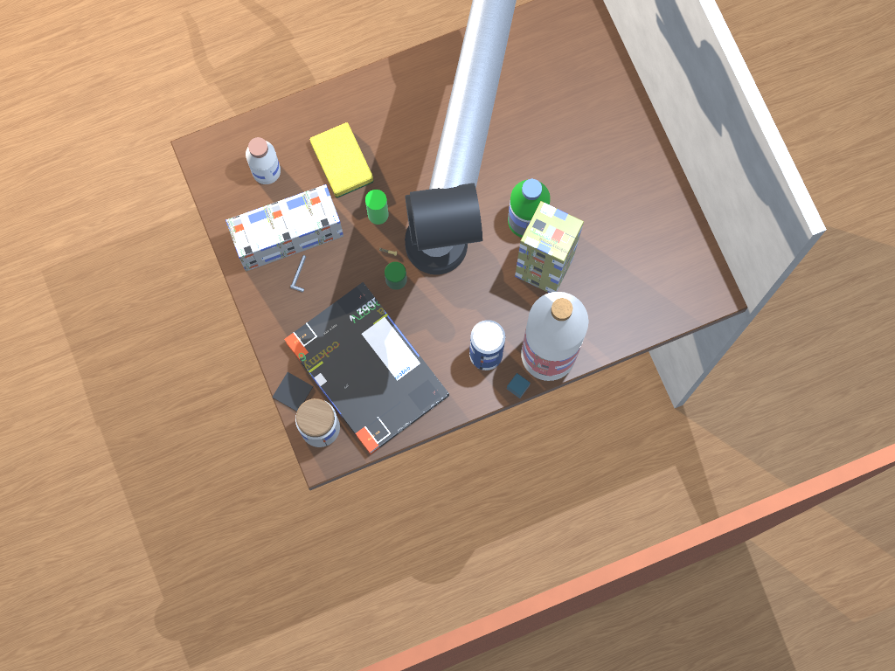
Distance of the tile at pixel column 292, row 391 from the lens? Around 8.3 feet.
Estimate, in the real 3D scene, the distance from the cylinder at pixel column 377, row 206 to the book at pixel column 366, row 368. Close to 0.8 feet.
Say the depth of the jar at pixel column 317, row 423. I'd estimate 8.0 feet.
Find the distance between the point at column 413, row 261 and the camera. Its depth is about 8.4 feet.
